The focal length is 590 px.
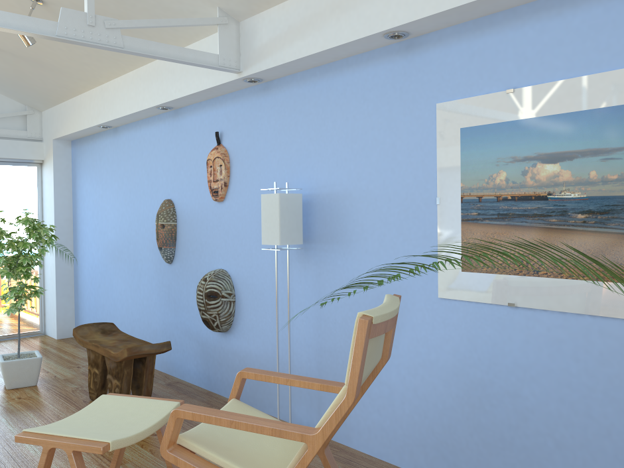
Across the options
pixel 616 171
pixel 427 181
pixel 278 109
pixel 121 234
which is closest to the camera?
pixel 616 171

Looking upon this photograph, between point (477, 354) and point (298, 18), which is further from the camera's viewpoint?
point (298, 18)

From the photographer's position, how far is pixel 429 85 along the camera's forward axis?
2867mm

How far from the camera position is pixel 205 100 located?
14.5ft

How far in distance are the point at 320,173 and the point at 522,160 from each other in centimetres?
129

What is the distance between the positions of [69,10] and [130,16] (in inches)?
41.7

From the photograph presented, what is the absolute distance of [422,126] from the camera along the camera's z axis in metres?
2.91

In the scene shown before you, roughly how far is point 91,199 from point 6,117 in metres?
1.46

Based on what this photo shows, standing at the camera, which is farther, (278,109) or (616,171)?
(278,109)

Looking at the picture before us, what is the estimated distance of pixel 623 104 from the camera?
7.21 ft

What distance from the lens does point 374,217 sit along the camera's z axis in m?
3.17

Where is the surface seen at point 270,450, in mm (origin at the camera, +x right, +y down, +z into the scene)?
(-169, 891, 2430)

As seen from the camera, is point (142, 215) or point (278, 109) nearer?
point (278, 109)

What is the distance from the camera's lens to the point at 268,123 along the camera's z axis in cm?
384

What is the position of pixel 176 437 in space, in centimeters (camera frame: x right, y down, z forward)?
(-52, 77, 224)

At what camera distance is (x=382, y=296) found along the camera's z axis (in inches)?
123

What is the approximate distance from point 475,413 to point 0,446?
8.80 feet

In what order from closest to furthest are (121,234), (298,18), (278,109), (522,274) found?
(522,274) → (298,18) → (278,109) → (121,234)

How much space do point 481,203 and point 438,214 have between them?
0.78ft

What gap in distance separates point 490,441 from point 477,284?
71cm

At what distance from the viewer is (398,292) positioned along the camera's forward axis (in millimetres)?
3052

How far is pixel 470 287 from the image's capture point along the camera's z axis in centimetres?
272

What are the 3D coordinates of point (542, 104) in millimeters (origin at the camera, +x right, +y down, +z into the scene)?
(953, -537, 2436)
